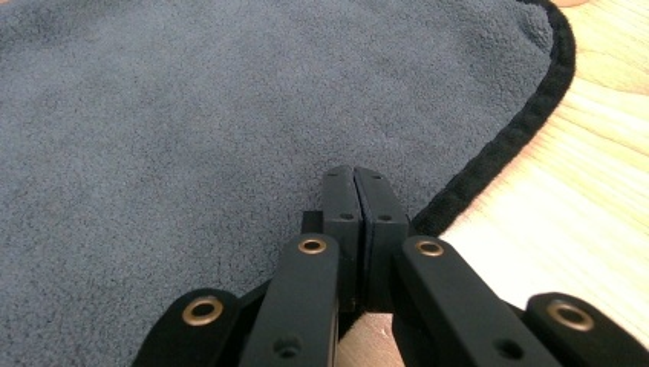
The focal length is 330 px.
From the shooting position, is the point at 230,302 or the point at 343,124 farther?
the point at 343,124

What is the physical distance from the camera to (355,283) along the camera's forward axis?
0.266 ft

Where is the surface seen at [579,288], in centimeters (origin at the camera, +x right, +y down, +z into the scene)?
(8.3, 3.4, 10.7)

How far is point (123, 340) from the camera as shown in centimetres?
8.4

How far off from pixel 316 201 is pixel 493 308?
0.058 metres

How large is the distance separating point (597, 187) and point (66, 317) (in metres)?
0.180

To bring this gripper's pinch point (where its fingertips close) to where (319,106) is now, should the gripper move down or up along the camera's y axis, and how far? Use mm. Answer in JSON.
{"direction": "up", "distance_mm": 37}

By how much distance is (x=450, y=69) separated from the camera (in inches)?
5.55

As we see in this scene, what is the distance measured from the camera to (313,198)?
0.103 m

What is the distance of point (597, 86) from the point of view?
150mm

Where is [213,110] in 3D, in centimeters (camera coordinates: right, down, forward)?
(-4.5, -3.0, 13.5)

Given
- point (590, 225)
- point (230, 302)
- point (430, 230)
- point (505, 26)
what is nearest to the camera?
point (230, 302)

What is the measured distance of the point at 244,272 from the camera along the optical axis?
92 millimetres

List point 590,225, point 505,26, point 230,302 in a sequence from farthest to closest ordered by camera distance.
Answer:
1. point 505,26
2. point 590,225
3. point 230,302

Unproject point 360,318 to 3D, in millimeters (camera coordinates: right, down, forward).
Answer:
(10, 38, 92)

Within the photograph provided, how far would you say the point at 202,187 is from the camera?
0.358 ft

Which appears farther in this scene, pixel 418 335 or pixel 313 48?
pixel 313 48

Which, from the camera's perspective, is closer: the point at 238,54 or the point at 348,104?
the point at 348,104

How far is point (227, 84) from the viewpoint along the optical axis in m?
0.144

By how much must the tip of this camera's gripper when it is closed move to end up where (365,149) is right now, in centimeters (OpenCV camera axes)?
(0.5, -1.8, 0.4)

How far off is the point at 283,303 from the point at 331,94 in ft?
0.320

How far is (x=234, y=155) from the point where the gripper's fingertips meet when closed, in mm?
44

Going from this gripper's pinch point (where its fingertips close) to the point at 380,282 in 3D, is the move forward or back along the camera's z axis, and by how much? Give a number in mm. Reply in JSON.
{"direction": "back", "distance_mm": 34}

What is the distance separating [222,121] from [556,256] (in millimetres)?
130

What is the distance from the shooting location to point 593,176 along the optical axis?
0.127 metres

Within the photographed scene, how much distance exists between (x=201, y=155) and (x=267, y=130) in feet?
0.083
